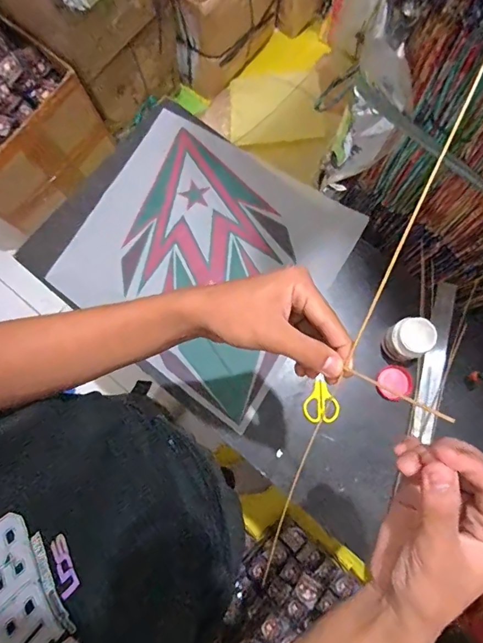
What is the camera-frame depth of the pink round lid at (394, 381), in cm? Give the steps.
Edges: (376, 381), (412, 381)
True size across the view ~ 5.7 cm
Size in pixels = 412 - 376 = 36 px
Focal length ~ 420 px
Depth = focal length * true size / size in pixels = 420 * 5.7 / 36 = 66.5 cm
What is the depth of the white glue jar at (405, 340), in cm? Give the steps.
Edges: (382, 340), (437, 340)
True size across the view ~ 8.3 cm
Size in pixels = 437 - 382 = 55 px
Depth = focal length * true size / size in pixels = 420 * 8.3 / 55 = 63.4 cm
